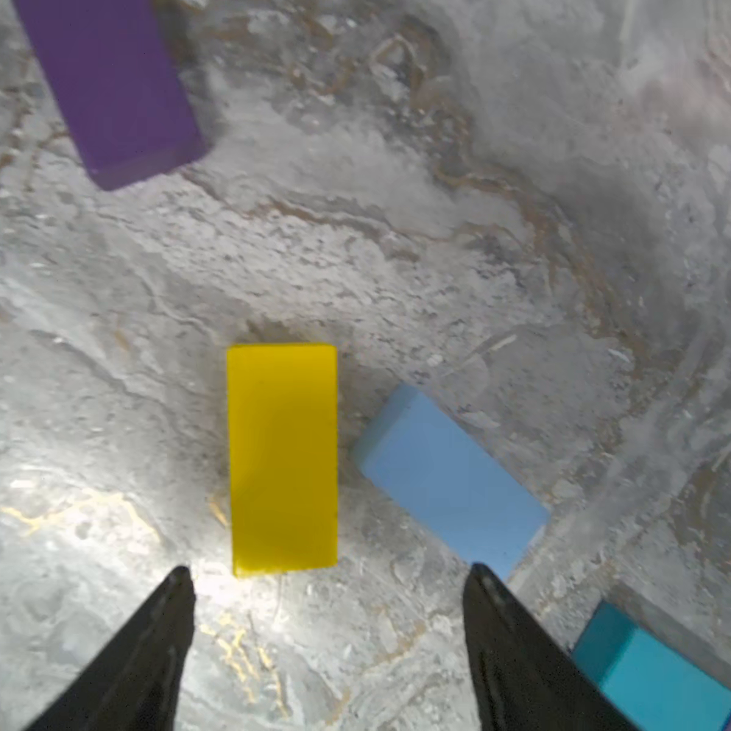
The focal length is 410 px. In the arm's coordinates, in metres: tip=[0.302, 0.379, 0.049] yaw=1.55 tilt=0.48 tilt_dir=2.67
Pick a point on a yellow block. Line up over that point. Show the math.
Yellow block: at (284, 491)
Spot straight below the gripper: (322, 550)
Gap right in the picture: about -0.011 m
Gap up in the picture: about 0.017 m
Picture right, in the arm's axes = (cos(yaw), sin(yaw)) = (cos(1.55), sin(1.55)) = (0.021, 1.000)
Picture up, in the arm's axes = (-sin(yaw), cos(yaw)) = (-1.000, 0.021)
Move = gap right * picture right + gap up * picture up = -0.011 * (0.021, 1.000) + 0.017 * (-1.000, 0.021) = (-0.017, -0.011) m
Goal = tip + move = (0.302, 0.379) + (-0.017, -0.011) = (0.285, 0.368) m
Length of the move = sqrt((-0.017)^2 + (-0.011)^2) = 0.02025 m
Already lined up (within 0.02 m)? 0.02025 >= 0.02, so no
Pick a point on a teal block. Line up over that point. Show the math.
Teal block: at (658, 689)
Spot straight below the gripper: (322, 550)
Gap right in the picture: about 0.122 m
Gap up in the picture: about -0.059 m
Picture right, in the arm's axes = (cos(yaw), sin(yaw)) = (cos(1.55), sin(1.55)) = (0.021, 1.000)
Picture up, in the arm's axes = (-sin(yaw), cos(yaw)) = (-1.000, 0.021)
Move = gap right * picture right + gap up * picture up = 0.122 * (0.021, 1.000) + (-0.059) * (-1.000, 0.021) = (0.062, 0.121) m
Goal = tip + move = (0.302, 0.379) + (0.062, 0.121) = (0.364, 0.500) m
Length of the move = sqrt(0.062^2 + 0.121^2) = 0.136 m
Already lined up (within 0.02 m)? 0.136 >= 0.02, so no
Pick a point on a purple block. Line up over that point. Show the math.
Purple block: at (109, 69)
Spot straight below the gripper: (322, 550)
Gap right in the picture: about -0.053 m
Gap up in the picture: about 0.115 m
Picture right, in the arm's axes = (cos(yaw), sin(yaw)) = (cos(1.55), sin(1.55)) = (0.021, 1.000)
Picture up, in the arm's axes = (-sin(yaw), cos(yaw)) = (-1.000, 0.021)
Move = gap right * picture right + gap up * picture up = -0.053 * (0.021, 1.000) + 0.115 * (-1.000, 0.021) = (-0.116, -0.051) m
Goal = tip + move = (0.302, 0.379) + (-0.116, -0.051) = (0.186, 0.328) m
Length of the move = sqrt((-0.116)^2 + (-0.051)^2) = 0.127 m
Already lined up (within 0.02 m)? 0.127 >= 0.02, so no
